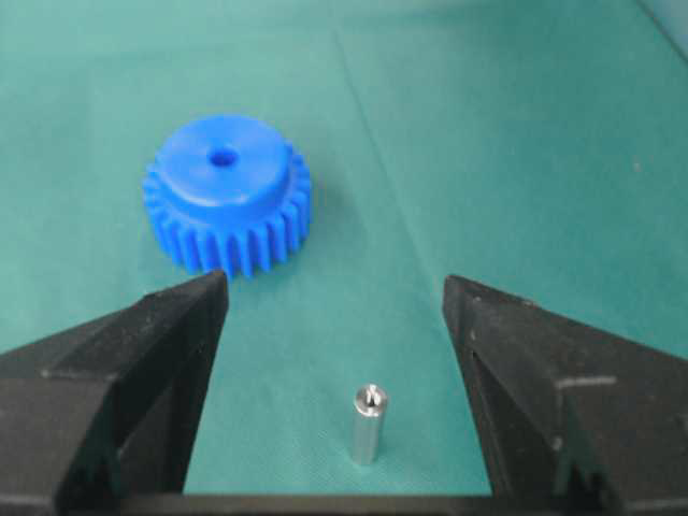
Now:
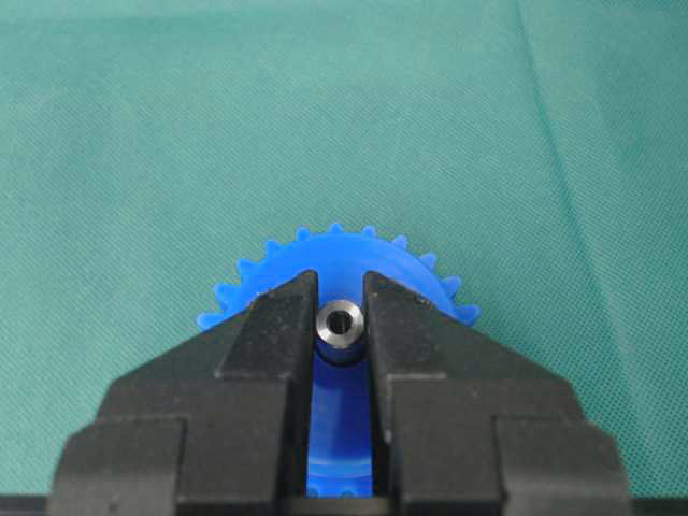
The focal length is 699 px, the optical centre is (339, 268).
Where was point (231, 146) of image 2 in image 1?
[165, 110]
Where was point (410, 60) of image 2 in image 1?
[271, 62]
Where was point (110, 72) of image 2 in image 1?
[89, 80]
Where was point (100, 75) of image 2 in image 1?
[83, 82]
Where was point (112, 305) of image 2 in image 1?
[97, 190]
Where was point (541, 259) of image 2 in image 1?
[350, 150]
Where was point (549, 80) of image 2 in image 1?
[355, 65]
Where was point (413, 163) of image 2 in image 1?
[274, 111]
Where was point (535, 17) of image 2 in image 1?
[346, 36]
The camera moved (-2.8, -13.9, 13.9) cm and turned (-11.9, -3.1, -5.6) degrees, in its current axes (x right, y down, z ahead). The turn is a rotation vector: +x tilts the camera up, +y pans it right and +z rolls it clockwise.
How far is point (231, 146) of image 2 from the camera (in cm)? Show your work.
In image 1: (165, 110)
Lens distortion: small
Corrected for the turn = (165, 110) rotated by (11.9, 3.1, 5.6) degrees = (218, -65)
Disparity in y = -65 - 146 = -211 px
Pixels from centre = -65 - 268 = -333 px
Depth = (focal length * move down - pixels from centre * move ahead) / disparity = (699 * (-13.9) - (-333) * 13.9) / (-211) = (-9716.1 - (-4628.7)) / (-211) = -5087.4 / (-211) = 24.1 cm
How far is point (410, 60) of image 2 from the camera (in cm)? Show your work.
In image 1: (271, 62)
Lens distortion: small
Corrected for the turn = (271, 62) rotated by (11.9, 3.1, 5.6) degrees = (334, -112)
Disparity in y = -112 - 60 = -172 px
Pixels from centre = -112 - 268 = -380 px
Depth = (focal length * move down - pixels from centre * move ahead) / disparity = (699 * (-13.9) - (-380) * 13.9) / (-172) = (-9716.1 - (-5282)) / (-172) = -4434.1 / (-172) = 25.8 cm
